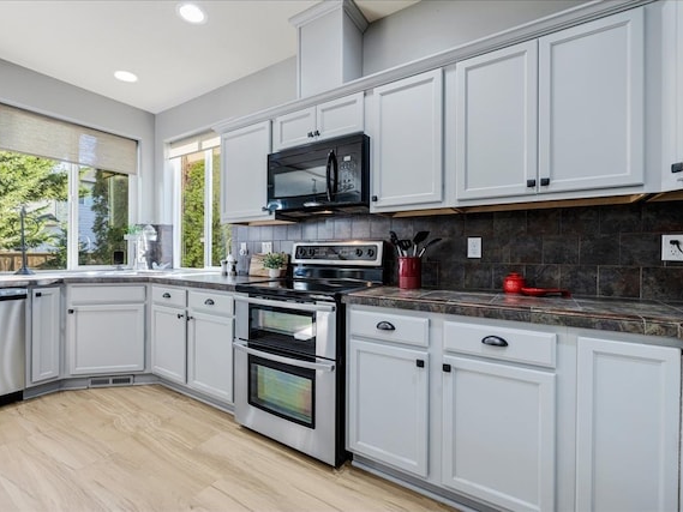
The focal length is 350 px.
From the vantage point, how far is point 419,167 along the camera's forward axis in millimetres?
1950

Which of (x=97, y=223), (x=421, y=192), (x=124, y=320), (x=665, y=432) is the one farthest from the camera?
(x=97, y=223)

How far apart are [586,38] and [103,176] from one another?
411 cm

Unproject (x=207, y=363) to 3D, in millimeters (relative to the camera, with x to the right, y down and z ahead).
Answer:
(-966, 773, 2448)

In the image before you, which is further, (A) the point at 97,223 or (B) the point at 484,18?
(A) the point at 97,223

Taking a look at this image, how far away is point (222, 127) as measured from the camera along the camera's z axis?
2823 millimetres

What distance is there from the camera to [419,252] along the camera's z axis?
2222mm

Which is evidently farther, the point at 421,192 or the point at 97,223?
the point at 97,223

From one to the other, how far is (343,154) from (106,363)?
8.42 feet

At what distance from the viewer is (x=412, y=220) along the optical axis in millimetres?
2296

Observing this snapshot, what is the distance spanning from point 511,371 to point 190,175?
3637 mm

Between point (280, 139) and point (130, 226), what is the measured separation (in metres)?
2.27

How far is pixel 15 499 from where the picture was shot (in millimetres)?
1516

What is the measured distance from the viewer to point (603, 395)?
4.19ft

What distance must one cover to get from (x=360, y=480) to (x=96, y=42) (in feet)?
11.5

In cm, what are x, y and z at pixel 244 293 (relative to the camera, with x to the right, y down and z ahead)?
(-62, 24, 217)

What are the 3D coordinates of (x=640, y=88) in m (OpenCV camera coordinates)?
(1.19, -0.67, 1.45)

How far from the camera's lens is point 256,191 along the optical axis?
266cm

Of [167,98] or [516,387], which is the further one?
[167,98]

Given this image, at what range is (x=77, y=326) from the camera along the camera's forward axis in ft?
8.92

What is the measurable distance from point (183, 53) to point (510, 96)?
8.27ft

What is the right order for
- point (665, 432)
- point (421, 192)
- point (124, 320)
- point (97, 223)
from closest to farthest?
1. point (665, 432)
2. point (421, 192)
3. point (124, 320)
4. point (97, 223)

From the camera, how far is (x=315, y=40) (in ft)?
7.87
